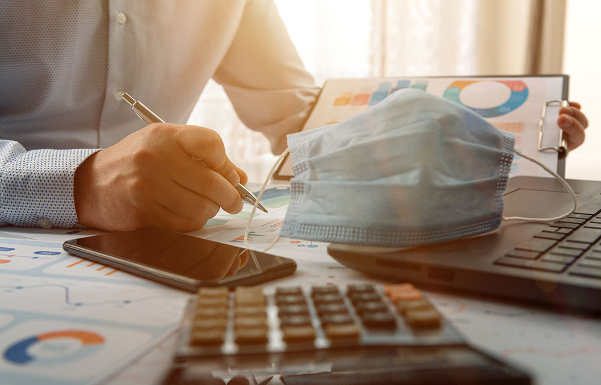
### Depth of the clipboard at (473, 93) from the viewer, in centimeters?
About 77.4 cm.

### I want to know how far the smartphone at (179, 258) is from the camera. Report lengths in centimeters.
About 41.8 cm.

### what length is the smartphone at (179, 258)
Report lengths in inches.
About 5.6 in.

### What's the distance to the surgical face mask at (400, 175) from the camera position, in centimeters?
About 39.8 cm.

